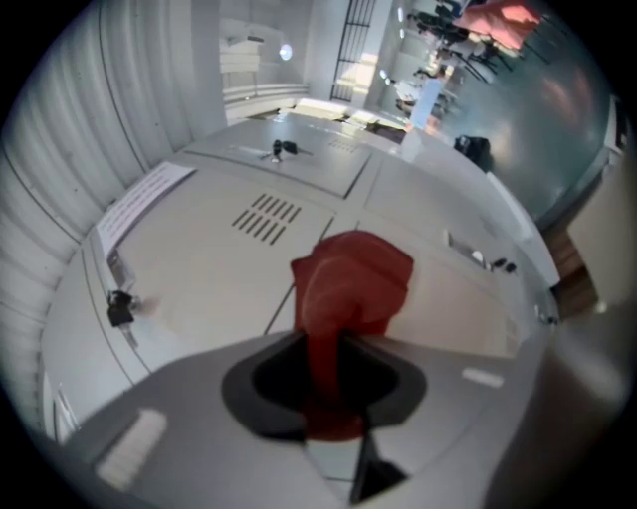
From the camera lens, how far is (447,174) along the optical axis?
1.140 ft

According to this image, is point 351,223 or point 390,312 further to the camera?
point 351,223

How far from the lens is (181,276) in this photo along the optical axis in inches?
4.62

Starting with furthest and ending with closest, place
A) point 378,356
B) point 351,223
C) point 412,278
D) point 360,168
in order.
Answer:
point 360,168 > point 351,223 > point 412,278 > point 378,356

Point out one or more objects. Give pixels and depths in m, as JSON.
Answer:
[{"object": "door", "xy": [209, 267], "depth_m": 0.128}, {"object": "red cloth", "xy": [351, 280], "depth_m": 0.103}]

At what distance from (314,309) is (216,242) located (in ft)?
0.42

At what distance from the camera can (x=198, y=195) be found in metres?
0.17

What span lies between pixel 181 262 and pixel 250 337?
0.11 meters

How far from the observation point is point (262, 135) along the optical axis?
11.90 inches

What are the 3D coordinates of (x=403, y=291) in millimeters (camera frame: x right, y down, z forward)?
(69, 31, 113)

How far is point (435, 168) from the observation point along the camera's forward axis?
1.158ft

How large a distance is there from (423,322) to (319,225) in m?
0.16

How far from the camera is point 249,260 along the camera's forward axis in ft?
0.45

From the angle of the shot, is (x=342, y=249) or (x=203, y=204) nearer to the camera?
(x=342, y=249)

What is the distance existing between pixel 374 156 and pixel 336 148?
99 millimetres

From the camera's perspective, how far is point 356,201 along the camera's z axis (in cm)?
20.8

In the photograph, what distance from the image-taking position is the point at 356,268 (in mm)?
107

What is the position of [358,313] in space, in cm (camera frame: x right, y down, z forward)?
(2.8, 4.3, 10.2)
